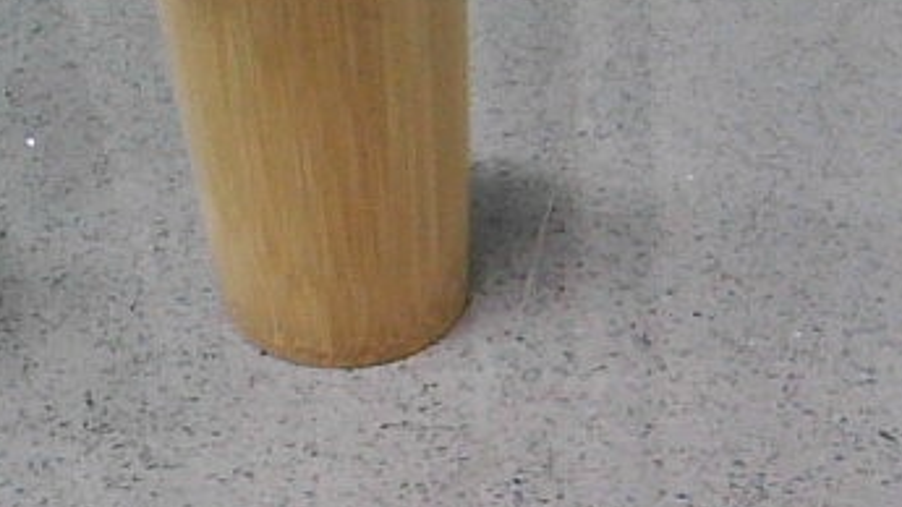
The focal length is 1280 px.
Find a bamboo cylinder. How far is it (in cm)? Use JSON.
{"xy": [346, 152], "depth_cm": 34.5}
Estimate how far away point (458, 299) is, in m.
0.421
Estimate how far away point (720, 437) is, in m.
0.397
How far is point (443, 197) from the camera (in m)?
0.386
